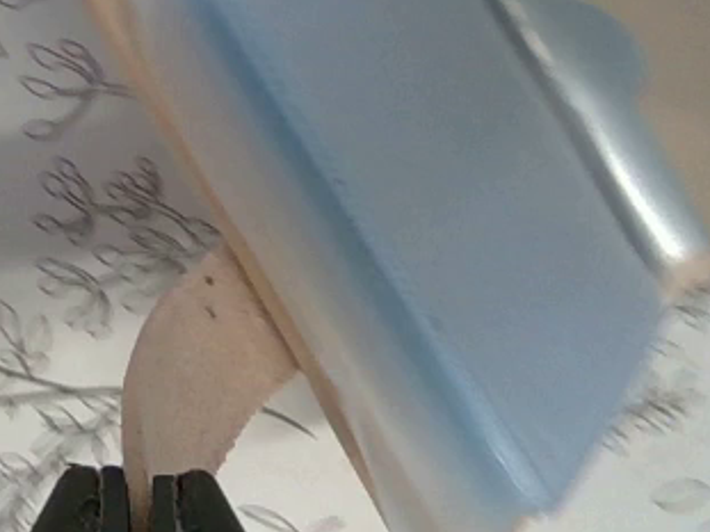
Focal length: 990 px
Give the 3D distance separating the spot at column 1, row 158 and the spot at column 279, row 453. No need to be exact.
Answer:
Approximately 3 inches.
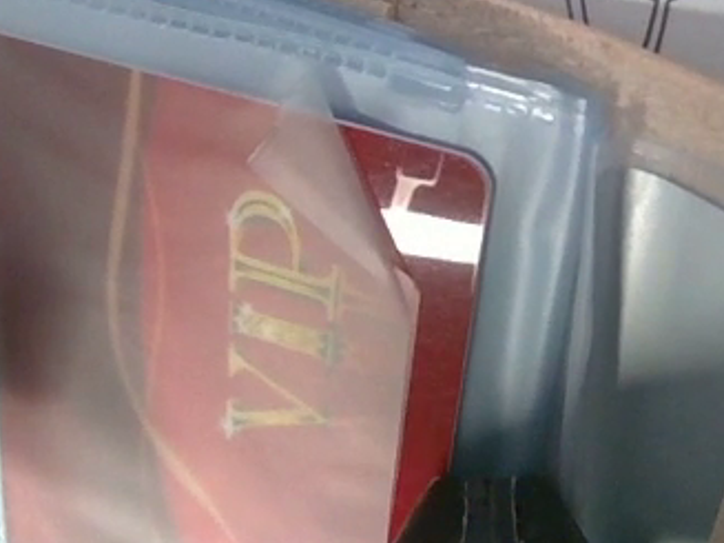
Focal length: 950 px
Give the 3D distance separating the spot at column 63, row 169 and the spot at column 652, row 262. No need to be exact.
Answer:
Approximately 2 inches.
